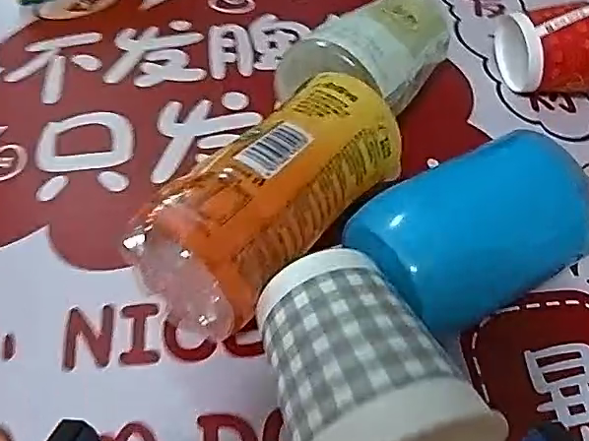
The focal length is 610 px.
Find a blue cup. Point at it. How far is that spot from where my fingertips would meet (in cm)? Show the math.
Where the fingertips would meet: pixel (302, 428), depth ≈ 13.1 cm
Blue cup: pixel (470, 227), depth ≈ 23.1 cm
Ahead = object depth - fingertip depth = 23.1 - 13.1 = 10.0 cm
Right of the fingertips ≈ 6.5 cm
Down from the fingertips ≈ -5.1 cm
Total distance = √(ahead² + right² + down²) = √(10.0² + 6.5² + (-5.1)²) = 13.0 cm
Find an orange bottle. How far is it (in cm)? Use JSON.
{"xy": [268, 203], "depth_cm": 22.9}
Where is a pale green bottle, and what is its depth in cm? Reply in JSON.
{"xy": [366, 50], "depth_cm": 28.5}
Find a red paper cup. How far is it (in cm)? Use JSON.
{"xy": [565, 44], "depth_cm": 33.4}
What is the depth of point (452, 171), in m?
0.25
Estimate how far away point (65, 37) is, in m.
0.40
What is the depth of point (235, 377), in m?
0.25
